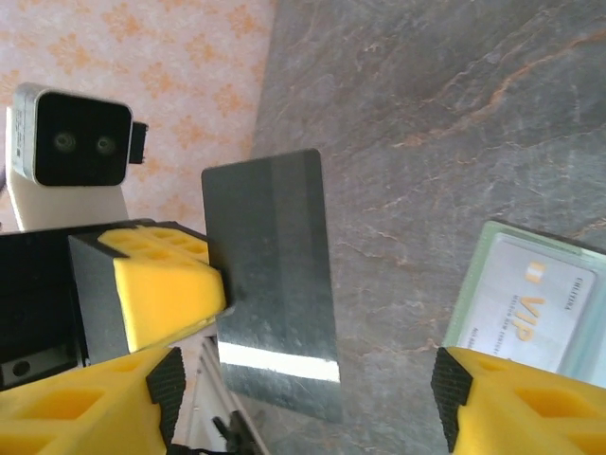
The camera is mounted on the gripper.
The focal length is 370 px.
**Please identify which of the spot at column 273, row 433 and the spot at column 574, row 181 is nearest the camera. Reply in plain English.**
Out of the spot at column 273, row 433 and the spot at column 574, row 181, closest to the camera is the spot at column 574, row 181.

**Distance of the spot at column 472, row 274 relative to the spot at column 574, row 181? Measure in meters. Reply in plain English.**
The spot at column 574, row 181 and the spot at column 472, row 274 are 0.082 m apart.

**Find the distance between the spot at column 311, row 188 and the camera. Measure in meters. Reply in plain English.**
The spot at column 311, row 188 lies at roughly 0.110 m from the camera.

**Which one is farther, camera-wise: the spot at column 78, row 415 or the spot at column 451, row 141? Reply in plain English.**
Of the spot at column 78, row 415 and the spot at column 451, row 141, the more remote from the camera is the spot at column 451, row 141.

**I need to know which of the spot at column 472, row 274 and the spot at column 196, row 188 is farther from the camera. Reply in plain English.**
Between the spot at column 472, row 274 and the spot at column 196, row 188, the greater distance from the camera belongs to the spot at column 196, row 188.

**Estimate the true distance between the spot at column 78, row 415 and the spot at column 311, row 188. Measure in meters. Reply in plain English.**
Measured point to point, the spot at column 78, row 415 and the spot at column 311, row 188 are 0.077 m apart.

